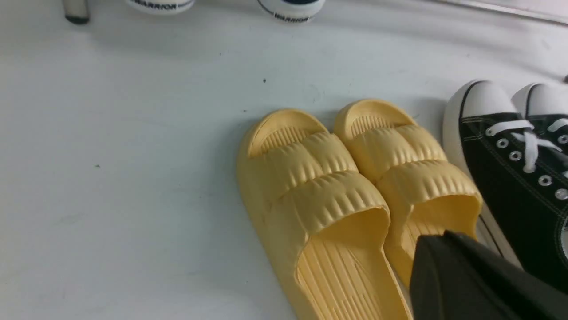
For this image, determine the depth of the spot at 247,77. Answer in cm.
The depth of the spot at 247,77 is 43.1 cm.

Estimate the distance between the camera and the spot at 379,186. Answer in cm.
Seen from the camera, the spot at 379,186 lies at a depth of 35.3 cm.

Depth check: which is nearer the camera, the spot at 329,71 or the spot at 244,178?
Between the spot at 329,71 and the spot at 244,178, the one that comes first in depth is the spot at 244,178.

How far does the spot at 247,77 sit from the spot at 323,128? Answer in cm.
The spot at 323,128 and the spot at 247,77 sit about 10.3 cm from each other.

